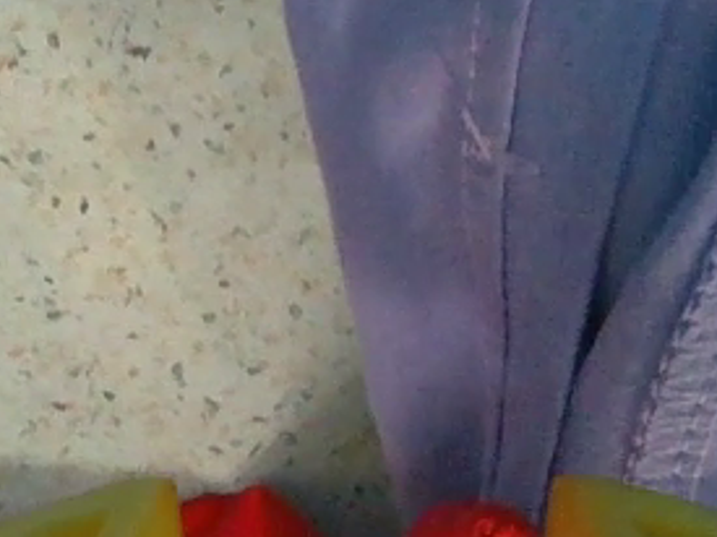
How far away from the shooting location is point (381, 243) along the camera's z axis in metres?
0.117

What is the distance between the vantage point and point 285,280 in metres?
0.198

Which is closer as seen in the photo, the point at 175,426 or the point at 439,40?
the point at 439,40

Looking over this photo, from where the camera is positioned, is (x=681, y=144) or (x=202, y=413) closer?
(x=681, y=144)

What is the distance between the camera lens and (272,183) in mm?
199

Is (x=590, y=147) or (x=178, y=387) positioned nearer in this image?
(x=590, y=147)

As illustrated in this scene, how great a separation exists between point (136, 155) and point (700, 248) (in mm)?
128

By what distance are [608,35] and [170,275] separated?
11.8cm

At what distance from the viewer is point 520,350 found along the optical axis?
4.41 inches

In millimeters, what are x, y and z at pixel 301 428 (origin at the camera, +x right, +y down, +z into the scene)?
(-11, 30, 198)

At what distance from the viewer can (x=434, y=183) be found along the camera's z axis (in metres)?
0.110

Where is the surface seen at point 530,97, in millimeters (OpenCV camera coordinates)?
(18, -18, 104)

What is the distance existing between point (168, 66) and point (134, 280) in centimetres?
4.3

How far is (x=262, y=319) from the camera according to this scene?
19.8 cm

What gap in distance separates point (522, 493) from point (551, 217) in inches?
1.26

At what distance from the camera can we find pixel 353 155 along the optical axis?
0.382 feet

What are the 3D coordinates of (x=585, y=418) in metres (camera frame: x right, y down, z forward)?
(0.024, 0.016, 0.110)

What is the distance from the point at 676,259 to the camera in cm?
10.2

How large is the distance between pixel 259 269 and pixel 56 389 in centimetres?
4.6

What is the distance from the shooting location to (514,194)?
10.7 cm
